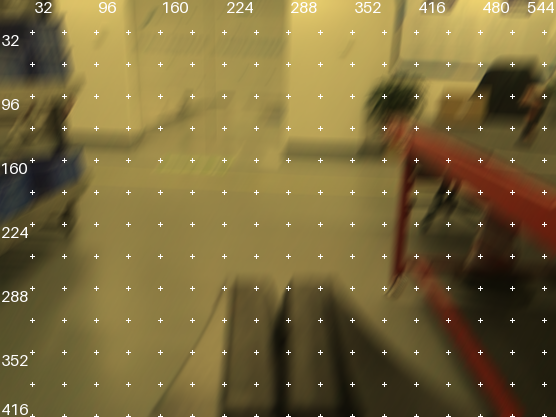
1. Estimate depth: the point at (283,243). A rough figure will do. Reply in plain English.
As far as I can tell, the point at (283,243) is 2.6 m from the camera.
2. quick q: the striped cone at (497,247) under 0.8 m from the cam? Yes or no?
no
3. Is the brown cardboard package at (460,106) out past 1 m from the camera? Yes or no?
yes
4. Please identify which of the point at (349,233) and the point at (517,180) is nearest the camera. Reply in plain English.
Comparing the point at (349,233) and the point at (517,180), the smaller distance from the camera belongs to the point at (517,180).
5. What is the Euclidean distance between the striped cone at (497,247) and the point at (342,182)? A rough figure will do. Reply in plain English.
The direct distance between the striped cone at (497,247) and the point at (342,182) works out to 2.0 m.
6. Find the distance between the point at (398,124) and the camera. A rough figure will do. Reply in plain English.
Along the camera's viewing axis, the point at (398,124) is 2.1 m out.
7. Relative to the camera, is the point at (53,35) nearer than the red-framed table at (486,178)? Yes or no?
no
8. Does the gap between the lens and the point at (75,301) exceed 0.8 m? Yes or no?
yes
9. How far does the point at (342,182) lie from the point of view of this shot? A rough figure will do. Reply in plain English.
Relative to the camera, the point at (342,182) sits at a depth of 4.0 m.
